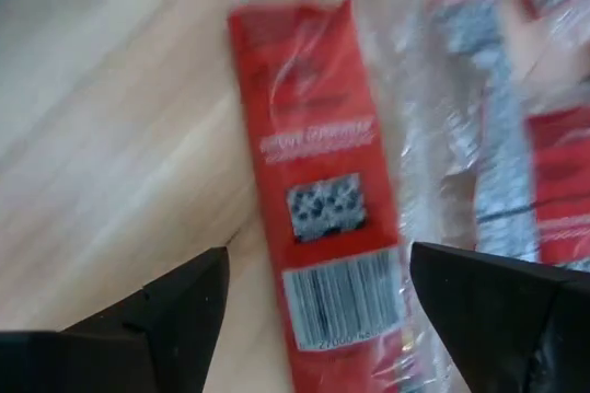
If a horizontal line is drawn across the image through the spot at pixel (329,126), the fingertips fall below it.
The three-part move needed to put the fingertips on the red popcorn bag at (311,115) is 0 cm left, 4 cm up and 2 cm forward.
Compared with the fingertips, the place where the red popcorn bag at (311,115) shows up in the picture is higher.
